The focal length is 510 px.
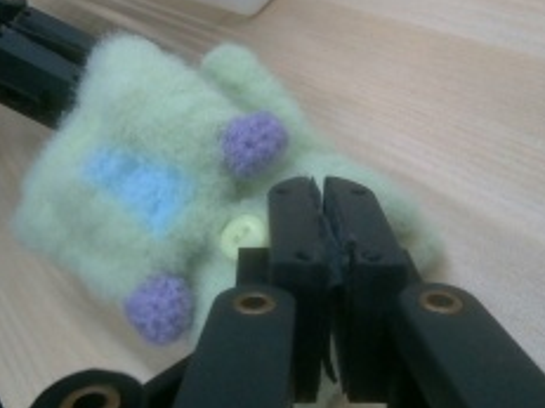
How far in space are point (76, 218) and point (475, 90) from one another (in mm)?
122

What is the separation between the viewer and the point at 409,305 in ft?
0.23

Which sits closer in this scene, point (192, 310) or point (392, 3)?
point (192, 310)

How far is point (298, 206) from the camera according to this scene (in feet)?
0.29

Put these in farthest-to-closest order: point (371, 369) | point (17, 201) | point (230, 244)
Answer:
point (17, 201)
point (230, 244)
point (371, 369)

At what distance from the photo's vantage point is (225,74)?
121 millimetres

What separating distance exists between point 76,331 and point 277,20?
0.15 metres

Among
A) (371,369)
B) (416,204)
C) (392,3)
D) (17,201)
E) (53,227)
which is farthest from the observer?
(17,201)

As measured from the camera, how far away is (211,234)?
99mm

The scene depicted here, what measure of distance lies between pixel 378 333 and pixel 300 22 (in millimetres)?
166

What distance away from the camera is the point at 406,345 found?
0.07 metres

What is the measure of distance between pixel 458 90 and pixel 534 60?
24 mm

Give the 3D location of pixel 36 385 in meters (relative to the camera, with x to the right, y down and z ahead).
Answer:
(-0.077, 0.059, 0.168)

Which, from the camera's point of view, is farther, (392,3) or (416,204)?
(392,3)

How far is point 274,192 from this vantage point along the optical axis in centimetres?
9.3

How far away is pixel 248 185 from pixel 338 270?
0.097 ft

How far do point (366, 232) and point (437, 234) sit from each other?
2.58 inches

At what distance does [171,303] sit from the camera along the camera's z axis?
0.10 metres

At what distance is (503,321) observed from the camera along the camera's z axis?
0.12 metres

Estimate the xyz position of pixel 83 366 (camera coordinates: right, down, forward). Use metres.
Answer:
(-0.060, 0.052, 0.164)

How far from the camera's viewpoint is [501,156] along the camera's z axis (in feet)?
0.47

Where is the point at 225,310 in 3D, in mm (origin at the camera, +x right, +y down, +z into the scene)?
(-6, 13, 66)

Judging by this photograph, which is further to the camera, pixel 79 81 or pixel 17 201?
pixel 17 201
